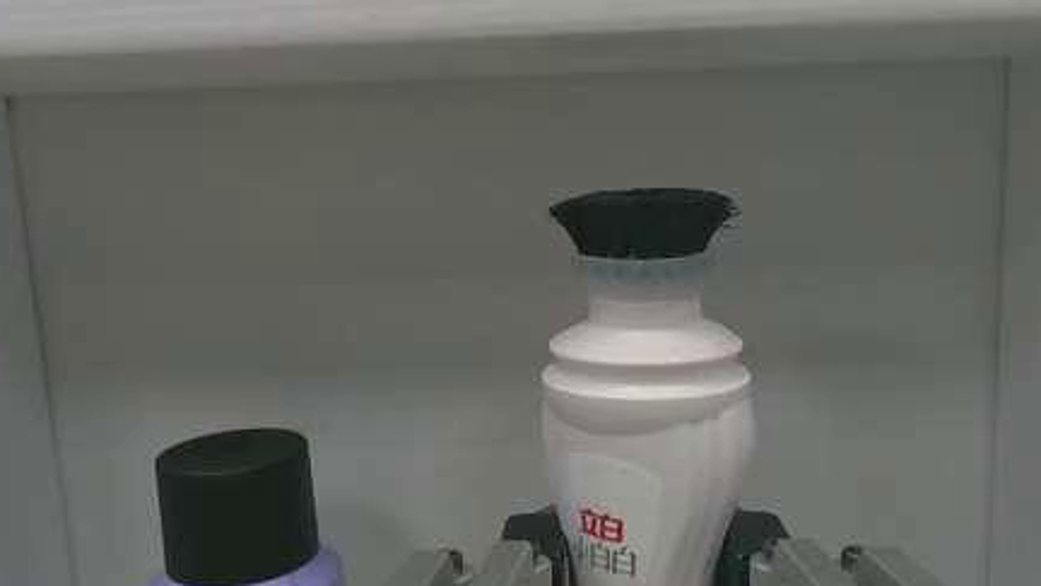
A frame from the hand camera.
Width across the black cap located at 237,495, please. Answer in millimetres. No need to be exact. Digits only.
33
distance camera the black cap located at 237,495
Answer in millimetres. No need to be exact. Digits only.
213
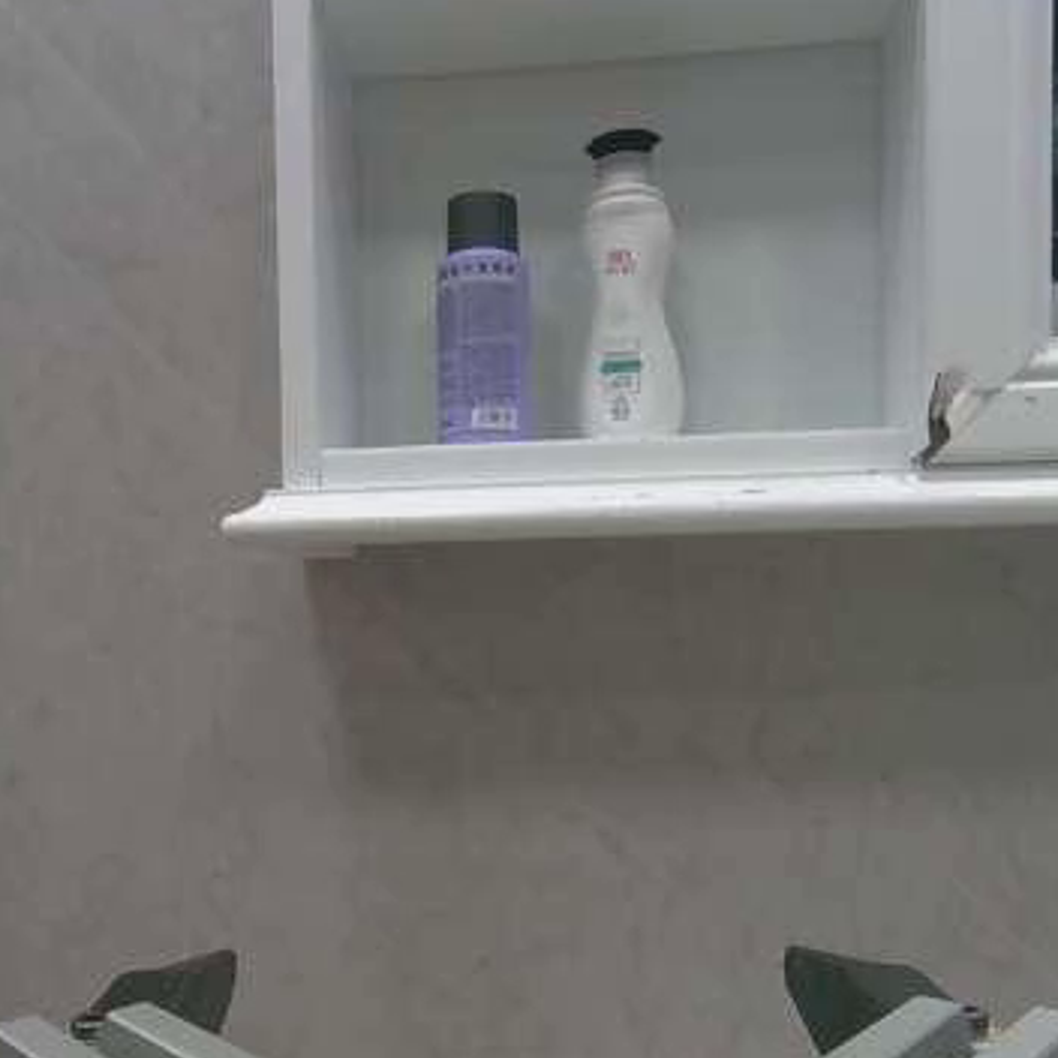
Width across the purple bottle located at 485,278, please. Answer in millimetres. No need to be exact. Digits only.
44
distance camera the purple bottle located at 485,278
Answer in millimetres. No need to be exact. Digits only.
554
